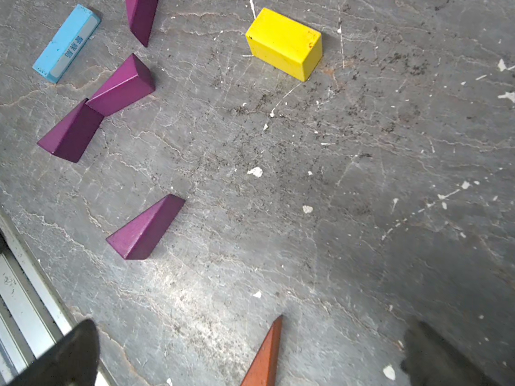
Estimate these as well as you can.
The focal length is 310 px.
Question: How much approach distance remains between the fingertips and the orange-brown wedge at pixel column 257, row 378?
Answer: Around 53 millimeters forward.

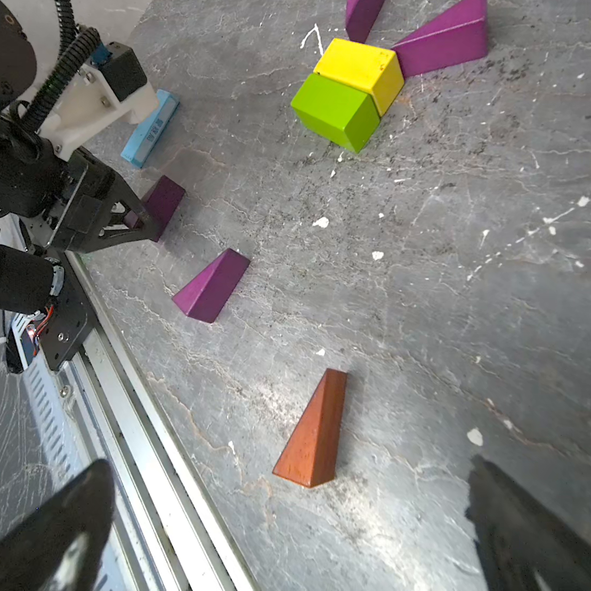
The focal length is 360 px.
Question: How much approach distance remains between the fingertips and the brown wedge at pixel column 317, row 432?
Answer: Around 76 millimeters forward.

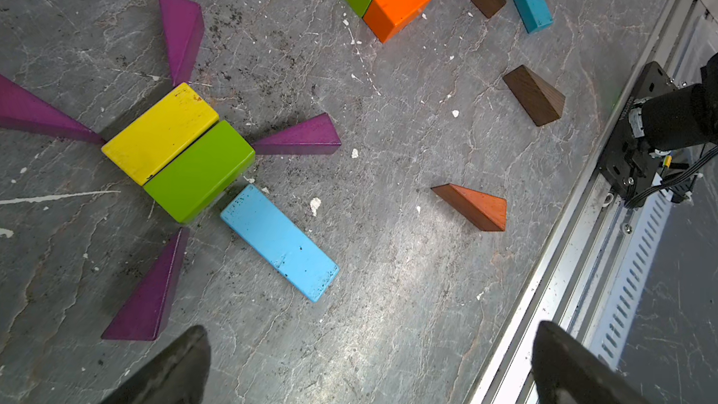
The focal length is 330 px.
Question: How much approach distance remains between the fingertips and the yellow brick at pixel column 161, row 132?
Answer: Around 122 millimeters forward.

